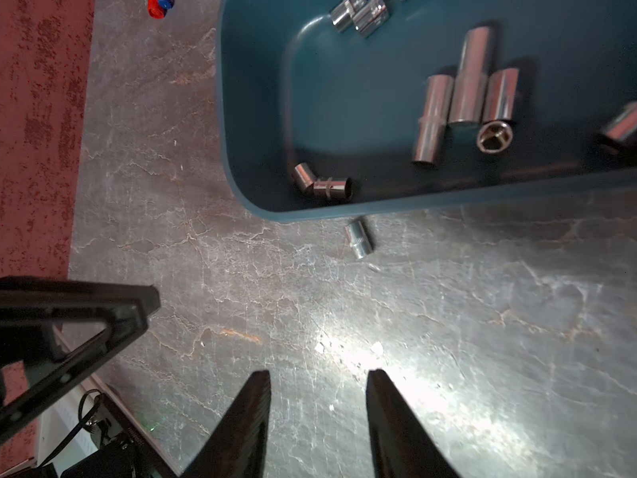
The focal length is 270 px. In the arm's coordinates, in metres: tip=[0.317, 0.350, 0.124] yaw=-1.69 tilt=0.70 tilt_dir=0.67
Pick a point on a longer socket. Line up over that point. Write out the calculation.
Longer socket: at (479, 38)
Going straight down, the gripper lands at: (394, 312)
Offset right in the image ≈ 0.050 m
Offset up in the image ≈ 0.153 m
Image right, in the arm's axes = (cos(yaw), sin(yaw)) = (cos(-1.69), sin(-1.69)) = (-0.119, -0.993)
Image up, in the arm's axes = (-sin(yaw), cos(yaw)) = (0.993, -0.119)
Move = offset right × image right + offset up × image up = 0.050 × (-0.119, -0.993) + 0.153 × (0.993, -0.119) = (0.146, -0.068) m
New position = tip + move = (0.317, 0.350) + (0.146, -0.068) = (0.463, 0.282) m
Distance to move = √(0.146² + (-0.068)²) = 0.161 m
Lined up before moving (within 0.02 m)? 0.161 ≥ 0.02, so no
